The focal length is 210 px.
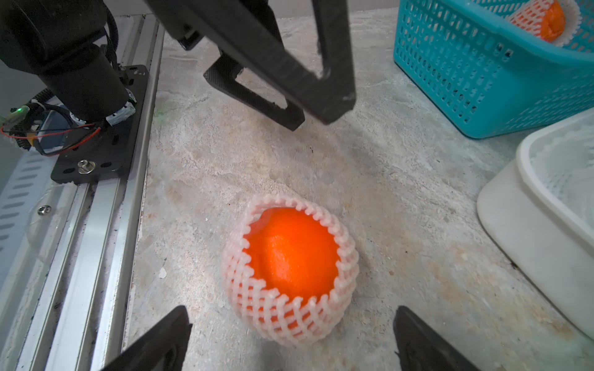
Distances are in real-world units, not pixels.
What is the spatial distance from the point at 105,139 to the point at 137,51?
223 millimetres

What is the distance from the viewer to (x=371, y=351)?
15.1 centimetres

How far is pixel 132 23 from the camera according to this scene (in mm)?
432

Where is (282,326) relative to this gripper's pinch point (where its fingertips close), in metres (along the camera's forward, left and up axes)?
(0.013, 0.003, -0.012)

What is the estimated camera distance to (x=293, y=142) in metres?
0.26

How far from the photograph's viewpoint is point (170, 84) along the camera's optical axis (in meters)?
0.32

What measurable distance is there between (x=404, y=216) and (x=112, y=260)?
275mm

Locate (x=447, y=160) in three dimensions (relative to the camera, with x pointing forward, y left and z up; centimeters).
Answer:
(24.4, -18.8, 4.0)

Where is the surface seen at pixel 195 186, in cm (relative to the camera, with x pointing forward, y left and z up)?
(22.6, 10.1, 1.0)

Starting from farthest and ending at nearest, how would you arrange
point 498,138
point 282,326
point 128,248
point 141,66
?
point 141,66 > point 498,138 > point 128,248 > point 282,326

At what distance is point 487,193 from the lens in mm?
191

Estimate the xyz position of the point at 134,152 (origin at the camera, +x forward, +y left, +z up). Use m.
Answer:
(0.249, 0.184, 0.049)

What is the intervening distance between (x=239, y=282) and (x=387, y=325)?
0.12m

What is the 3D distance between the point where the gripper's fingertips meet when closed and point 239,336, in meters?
0.09

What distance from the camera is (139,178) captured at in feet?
0.76

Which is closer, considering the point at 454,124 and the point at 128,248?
the point at 128,248

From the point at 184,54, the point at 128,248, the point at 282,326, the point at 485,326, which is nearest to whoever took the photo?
the point at 282,326

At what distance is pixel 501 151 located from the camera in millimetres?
250

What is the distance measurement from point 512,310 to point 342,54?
226mm

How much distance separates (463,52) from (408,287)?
0.789 feet

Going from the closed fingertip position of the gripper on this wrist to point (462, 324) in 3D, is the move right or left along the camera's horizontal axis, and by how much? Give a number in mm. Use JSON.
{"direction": "right", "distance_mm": 134}

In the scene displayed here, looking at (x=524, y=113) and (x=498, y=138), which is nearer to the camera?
(x=524, y=113)

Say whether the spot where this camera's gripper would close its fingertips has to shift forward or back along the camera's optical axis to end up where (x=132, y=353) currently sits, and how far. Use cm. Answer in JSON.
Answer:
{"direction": "back", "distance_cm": 2.8}

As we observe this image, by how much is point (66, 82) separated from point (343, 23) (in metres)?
0.28

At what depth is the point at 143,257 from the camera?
18.7 centimetres

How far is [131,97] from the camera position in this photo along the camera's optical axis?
271 mm

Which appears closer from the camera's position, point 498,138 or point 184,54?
point 498,138
